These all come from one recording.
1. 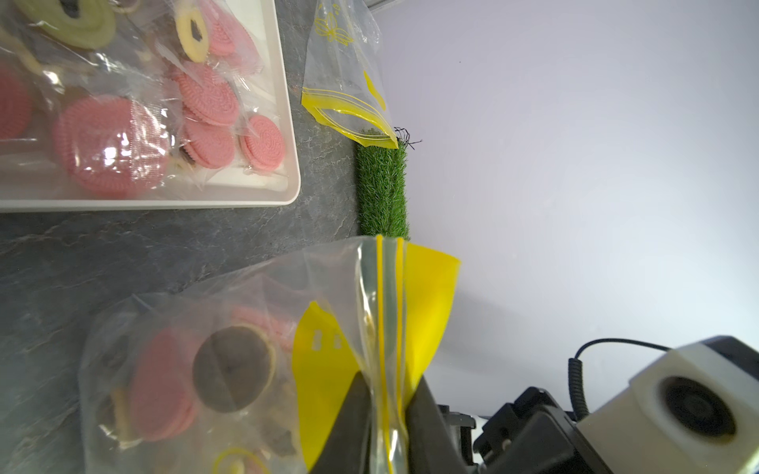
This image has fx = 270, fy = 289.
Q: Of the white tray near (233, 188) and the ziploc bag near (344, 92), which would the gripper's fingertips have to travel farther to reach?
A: The ziploc bag.
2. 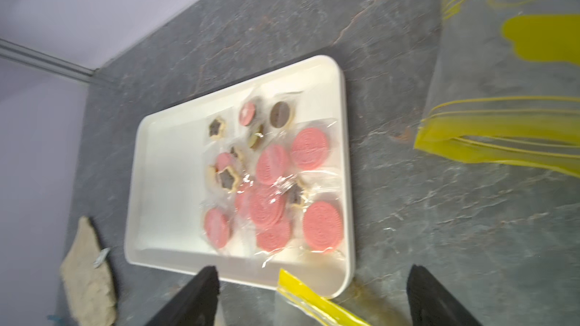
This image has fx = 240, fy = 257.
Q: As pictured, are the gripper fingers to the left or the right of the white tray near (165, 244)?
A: Right.
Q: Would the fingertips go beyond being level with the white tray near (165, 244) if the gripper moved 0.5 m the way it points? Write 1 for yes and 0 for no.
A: 1
